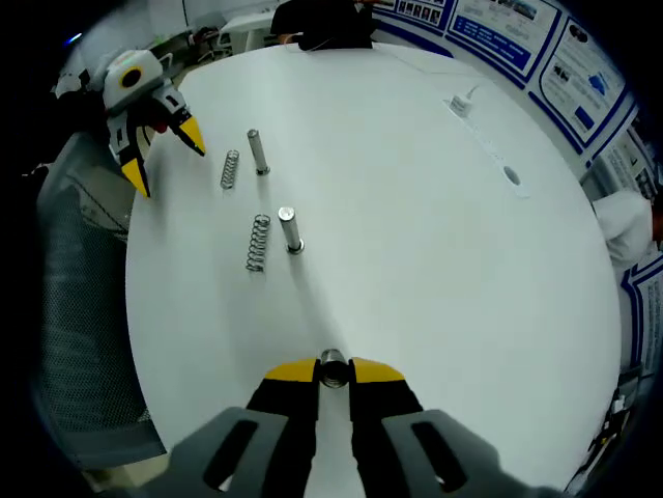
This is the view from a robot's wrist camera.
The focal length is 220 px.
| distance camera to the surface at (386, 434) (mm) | 46 |
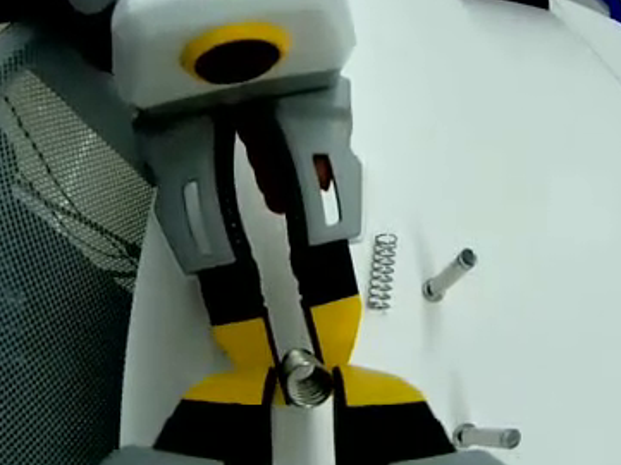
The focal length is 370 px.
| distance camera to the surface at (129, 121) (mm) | 253 |
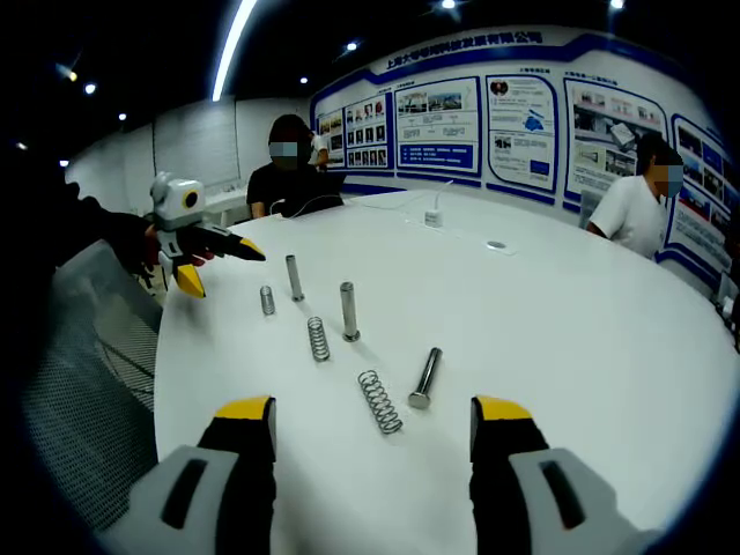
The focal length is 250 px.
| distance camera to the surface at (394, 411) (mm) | 161 |
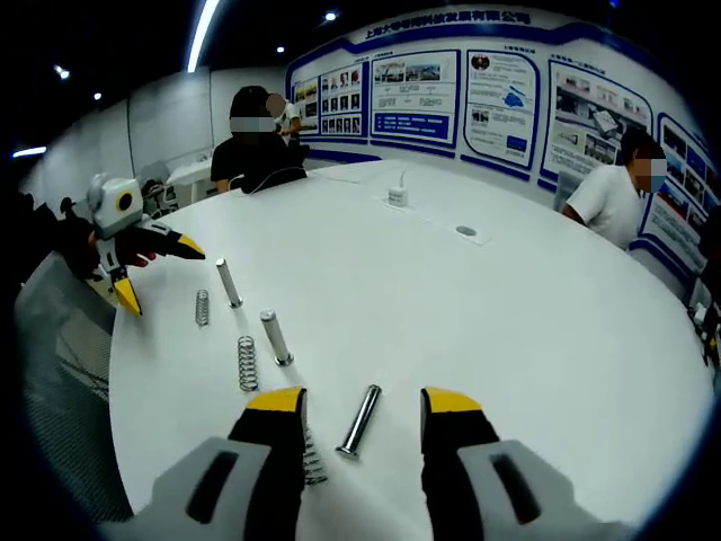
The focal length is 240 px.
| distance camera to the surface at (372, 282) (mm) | 282 |
